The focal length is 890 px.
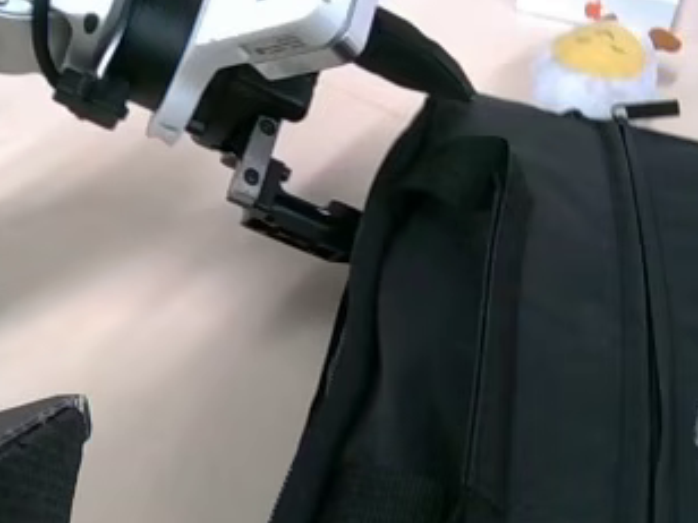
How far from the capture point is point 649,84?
0.450m

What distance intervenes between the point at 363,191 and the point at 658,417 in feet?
0.594

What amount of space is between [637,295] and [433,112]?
106 mm

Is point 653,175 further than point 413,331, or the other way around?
point 653,175

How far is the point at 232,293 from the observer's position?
34.6 cm

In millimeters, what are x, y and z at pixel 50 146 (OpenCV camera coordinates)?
(-141, -54, 417)

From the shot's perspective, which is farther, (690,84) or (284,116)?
(690,84)

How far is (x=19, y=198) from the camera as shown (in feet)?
1.271

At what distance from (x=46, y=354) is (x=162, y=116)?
96 mm

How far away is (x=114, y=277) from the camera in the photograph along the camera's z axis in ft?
1.147

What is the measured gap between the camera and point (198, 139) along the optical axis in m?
0.318

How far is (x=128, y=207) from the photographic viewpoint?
0.385 meters

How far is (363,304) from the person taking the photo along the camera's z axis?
286 millimetres

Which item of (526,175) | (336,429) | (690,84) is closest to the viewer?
(336,429)

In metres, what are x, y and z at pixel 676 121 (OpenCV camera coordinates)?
(0.167, -0.071, 0.468)

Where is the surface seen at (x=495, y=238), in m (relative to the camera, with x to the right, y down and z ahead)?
(0.047, -0.007, 0.293)

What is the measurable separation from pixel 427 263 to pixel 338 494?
0.301ft

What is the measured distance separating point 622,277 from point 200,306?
0.155 metres

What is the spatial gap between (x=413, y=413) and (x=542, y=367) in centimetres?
4.8

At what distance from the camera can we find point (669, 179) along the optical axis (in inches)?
14.63

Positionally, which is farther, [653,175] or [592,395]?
[653,175]

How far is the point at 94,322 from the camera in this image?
330 mm

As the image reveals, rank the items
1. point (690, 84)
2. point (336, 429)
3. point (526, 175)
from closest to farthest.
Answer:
point (336, 429), point (526, 175), point (690, 84)
